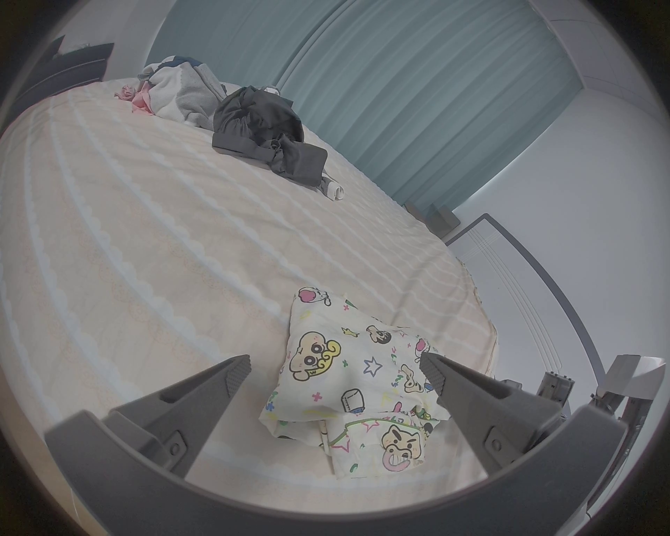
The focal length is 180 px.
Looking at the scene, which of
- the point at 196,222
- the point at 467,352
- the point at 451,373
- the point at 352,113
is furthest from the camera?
the point at 352,113

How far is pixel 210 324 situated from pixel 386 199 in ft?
3.556

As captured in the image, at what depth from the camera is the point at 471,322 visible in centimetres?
46.1

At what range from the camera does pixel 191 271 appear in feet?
0.551

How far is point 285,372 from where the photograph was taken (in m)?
0.145

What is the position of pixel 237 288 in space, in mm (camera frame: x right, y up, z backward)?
(-112, -24, -194)

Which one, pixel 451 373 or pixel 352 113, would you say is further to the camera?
pixel 352 113

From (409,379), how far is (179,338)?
0.879 feet

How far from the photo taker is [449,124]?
0.976 m

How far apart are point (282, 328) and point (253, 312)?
3.8 cm

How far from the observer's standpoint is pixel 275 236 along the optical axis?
278mm

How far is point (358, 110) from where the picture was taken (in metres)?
1.030

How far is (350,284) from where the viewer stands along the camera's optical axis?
32.8 centimetres

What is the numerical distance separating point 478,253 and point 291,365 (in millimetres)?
1275

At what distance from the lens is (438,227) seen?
135.8cm

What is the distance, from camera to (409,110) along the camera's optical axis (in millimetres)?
975

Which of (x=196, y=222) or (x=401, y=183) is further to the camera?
(x=401, y=183)

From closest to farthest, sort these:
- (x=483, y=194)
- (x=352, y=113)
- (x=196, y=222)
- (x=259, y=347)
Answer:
(x=259, y=347)
(x=196, y=222)
(x=352, y=113)
(x=483, y=194)

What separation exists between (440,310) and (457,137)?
1.428 meters

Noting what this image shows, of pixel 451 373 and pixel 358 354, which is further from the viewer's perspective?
pixel 358 354

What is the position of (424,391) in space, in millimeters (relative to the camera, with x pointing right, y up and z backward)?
(132, -183, -218)

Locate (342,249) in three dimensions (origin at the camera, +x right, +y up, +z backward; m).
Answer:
(0.016, 0.038, -0.380)

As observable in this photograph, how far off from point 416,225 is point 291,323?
94.1 cm
